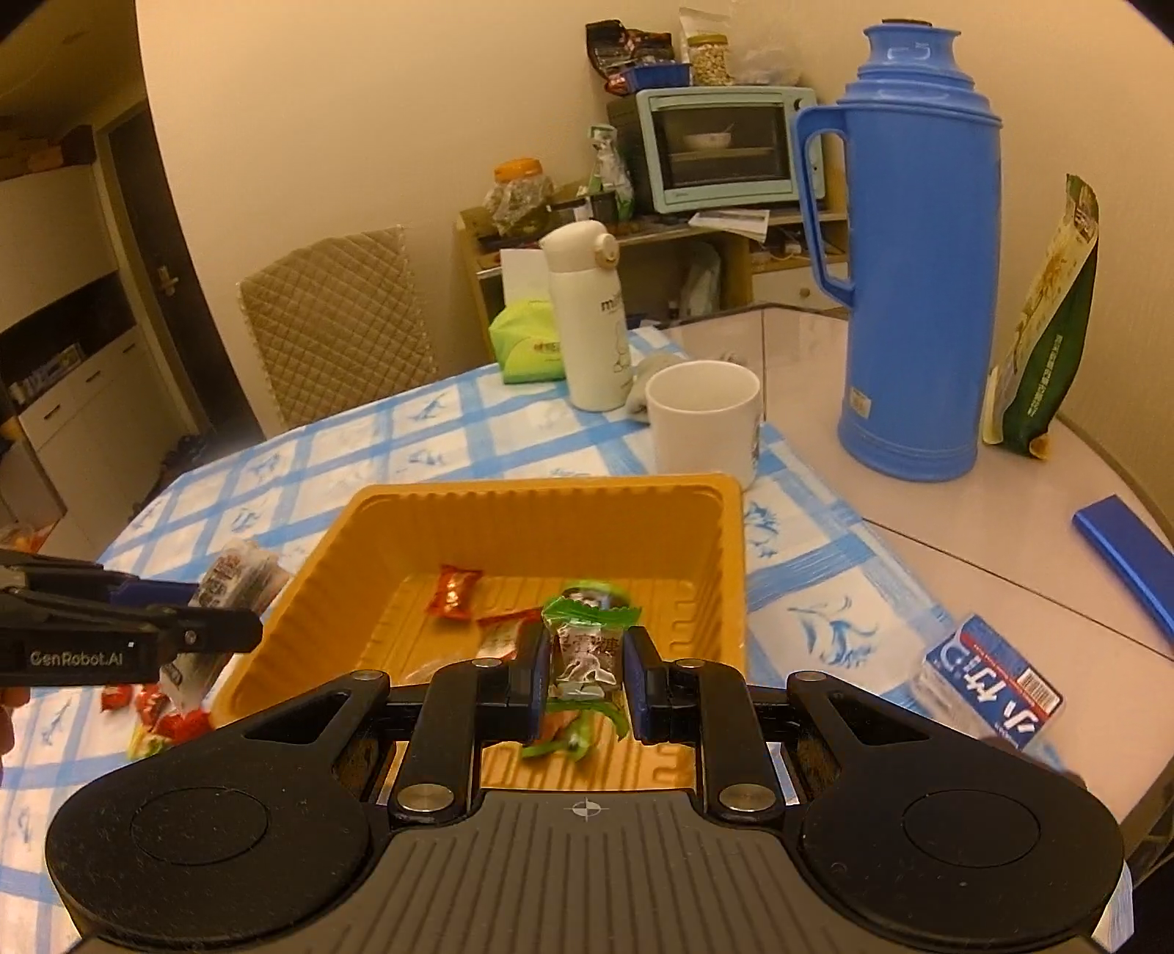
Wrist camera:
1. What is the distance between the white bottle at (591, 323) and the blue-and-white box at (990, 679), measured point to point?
43.7 centimetres.
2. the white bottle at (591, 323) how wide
6.8 centimetres.
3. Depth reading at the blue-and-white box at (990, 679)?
21.4 centimetres.
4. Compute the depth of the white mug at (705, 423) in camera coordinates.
36.2 centimetres.
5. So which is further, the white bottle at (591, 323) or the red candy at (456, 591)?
The white bottle.
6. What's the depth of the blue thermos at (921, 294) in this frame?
31.8 centimetres.
